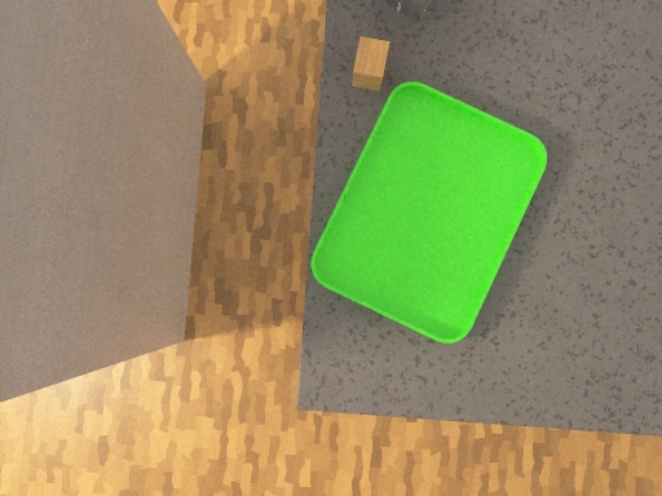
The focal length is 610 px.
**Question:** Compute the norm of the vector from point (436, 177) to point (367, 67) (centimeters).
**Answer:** 16.5 centimeters

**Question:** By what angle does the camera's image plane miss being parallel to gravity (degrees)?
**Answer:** 86 deg

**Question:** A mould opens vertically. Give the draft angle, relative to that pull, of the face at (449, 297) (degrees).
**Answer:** 90 deg

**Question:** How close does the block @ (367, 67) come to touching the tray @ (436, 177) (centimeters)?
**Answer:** 1.6 centimeters

